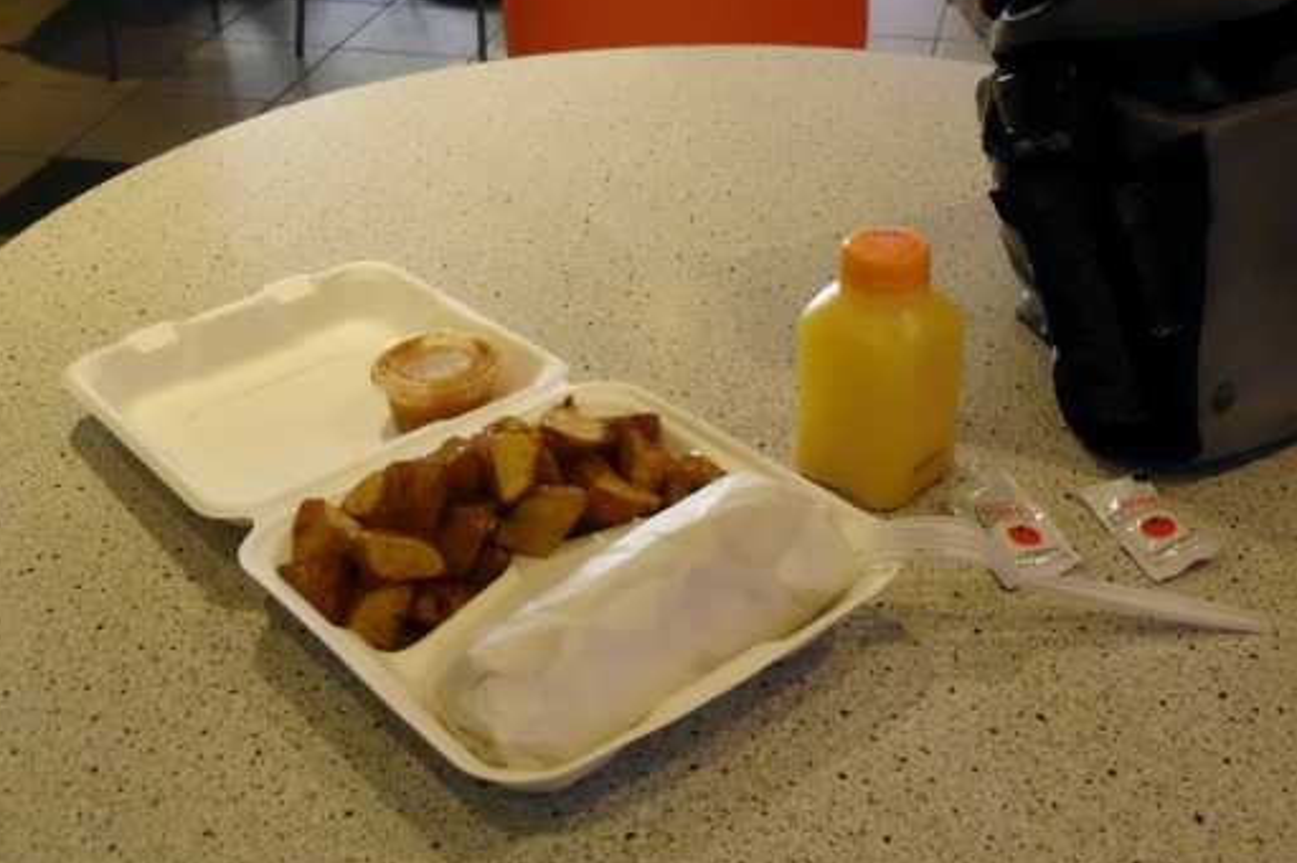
The depth of the ketchup packet at (1148, 526) is one thousand one hundred thirty-eight millimetres.
The z-distance from the camera to the plastic bottle of orange juice at (879, 374) is one thousand one hundred twenty-four millimetres.
Measured from the camera, the spot at (163, 285) is one thousand three hundred sixty-eight millimetres away.
